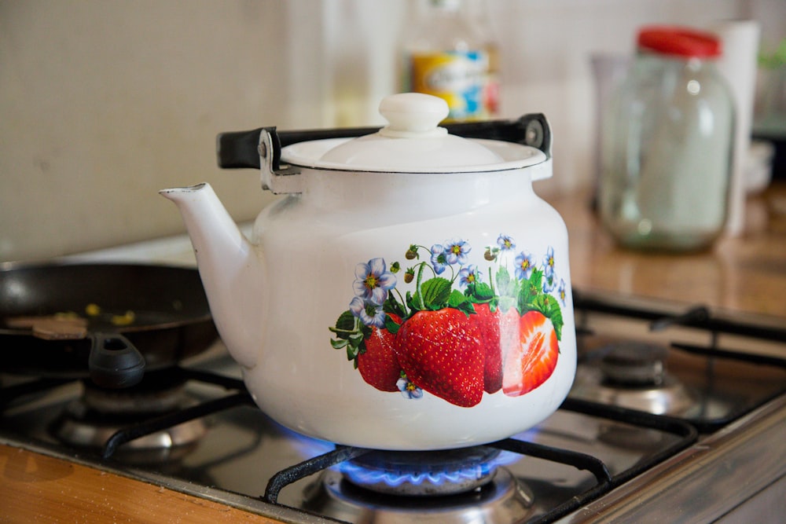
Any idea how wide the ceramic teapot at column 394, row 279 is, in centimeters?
About 25.3 cm.

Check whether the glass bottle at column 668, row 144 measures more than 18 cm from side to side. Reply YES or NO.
NO.

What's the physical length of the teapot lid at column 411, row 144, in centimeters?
About 15.8 cm.

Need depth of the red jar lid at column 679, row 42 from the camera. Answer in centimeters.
About 152.8 cm.

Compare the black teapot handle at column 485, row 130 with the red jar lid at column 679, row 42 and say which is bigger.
The black teapot handle.

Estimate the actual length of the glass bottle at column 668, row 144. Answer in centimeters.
About 23.3 cm.

